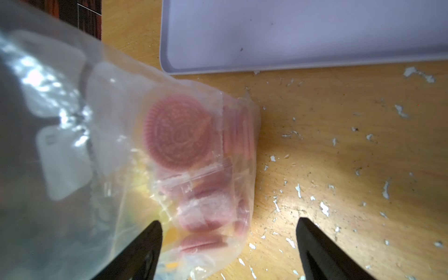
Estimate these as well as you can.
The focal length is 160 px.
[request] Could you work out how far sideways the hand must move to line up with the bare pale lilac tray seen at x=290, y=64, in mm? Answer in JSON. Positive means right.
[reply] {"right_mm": 59}
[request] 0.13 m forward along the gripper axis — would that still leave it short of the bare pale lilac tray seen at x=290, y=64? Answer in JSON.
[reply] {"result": false}
